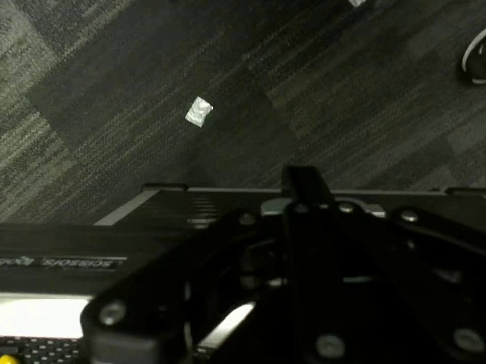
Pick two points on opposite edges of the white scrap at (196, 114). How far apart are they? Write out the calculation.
True span ≈ 6.9 cm
Edges: (192, 123), (205, 100)
Apparent span = √((205 - 192)² + (123 - 100)²) = 26 px
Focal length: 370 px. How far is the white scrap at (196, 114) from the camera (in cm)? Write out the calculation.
Depth = focal length · true span / apparent span = 370 · 6.9 / 26 = 98.2 cm
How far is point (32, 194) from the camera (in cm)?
107.7
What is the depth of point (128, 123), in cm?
100.4
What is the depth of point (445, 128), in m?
0.936
